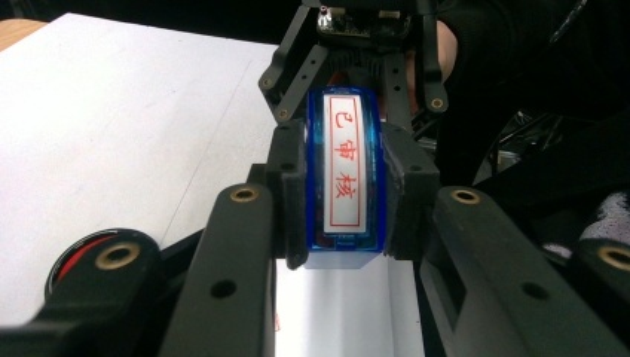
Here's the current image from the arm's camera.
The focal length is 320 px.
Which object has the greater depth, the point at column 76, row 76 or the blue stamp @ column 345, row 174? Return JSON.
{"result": "point at column 76, row 76"}
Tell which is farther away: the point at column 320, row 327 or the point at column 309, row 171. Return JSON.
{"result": "point at column 320, row 327"}
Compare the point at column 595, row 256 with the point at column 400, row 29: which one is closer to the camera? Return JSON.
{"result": "point at column 595, row 256"}
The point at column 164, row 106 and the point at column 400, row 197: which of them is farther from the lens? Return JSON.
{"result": "point at column 164, row 106"}
